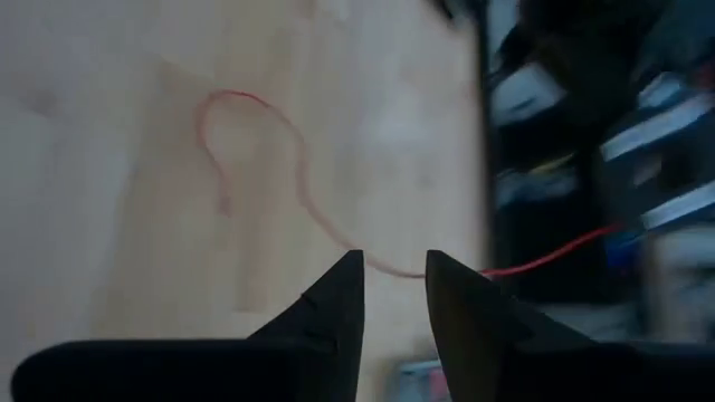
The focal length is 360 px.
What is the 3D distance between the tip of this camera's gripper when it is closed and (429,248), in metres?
0.35

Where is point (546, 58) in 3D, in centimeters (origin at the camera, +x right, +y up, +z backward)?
(11.0, 8.5, -21.3)

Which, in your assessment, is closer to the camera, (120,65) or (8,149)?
(8,149)

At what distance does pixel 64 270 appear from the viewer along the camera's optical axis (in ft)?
0.69

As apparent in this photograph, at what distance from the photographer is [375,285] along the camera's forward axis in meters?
0.38

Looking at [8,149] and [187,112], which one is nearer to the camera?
[8,149]

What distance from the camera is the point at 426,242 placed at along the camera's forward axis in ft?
1.46

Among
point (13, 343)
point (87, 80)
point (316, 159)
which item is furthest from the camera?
point (316, 159)

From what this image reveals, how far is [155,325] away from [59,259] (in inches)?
2.70

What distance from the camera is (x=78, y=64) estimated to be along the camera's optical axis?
0.761 ft

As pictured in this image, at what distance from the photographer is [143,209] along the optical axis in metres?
0.24

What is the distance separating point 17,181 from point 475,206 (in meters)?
0.50

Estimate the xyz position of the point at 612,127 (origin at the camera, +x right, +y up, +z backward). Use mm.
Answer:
(152, 45, -216)

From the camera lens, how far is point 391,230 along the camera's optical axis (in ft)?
1.33

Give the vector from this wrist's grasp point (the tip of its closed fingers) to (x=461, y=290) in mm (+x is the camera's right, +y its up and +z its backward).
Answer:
(11, 0, 33)

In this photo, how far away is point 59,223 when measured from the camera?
212 mm

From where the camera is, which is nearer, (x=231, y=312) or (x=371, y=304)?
(x=231, y=312)

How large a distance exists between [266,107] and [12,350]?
232 millimetres

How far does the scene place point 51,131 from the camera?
21.7 cm

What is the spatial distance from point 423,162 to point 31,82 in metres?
0.38

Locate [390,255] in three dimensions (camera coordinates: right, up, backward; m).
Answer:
(0.033, -0.058, -0.400)

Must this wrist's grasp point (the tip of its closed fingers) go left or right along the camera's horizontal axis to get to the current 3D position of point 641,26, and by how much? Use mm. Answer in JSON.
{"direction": "right", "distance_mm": 138}

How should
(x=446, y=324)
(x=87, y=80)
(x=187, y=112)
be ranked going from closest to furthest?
(x=446, y=324) < (x=87, y=80) < (x=187, y=112)

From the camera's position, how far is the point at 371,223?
1.273ft

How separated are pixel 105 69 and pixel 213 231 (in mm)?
131

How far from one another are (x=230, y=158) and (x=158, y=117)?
0.191 ft

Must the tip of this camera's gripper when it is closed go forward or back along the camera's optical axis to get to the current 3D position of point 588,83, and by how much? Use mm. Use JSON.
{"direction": "forward", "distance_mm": 95}
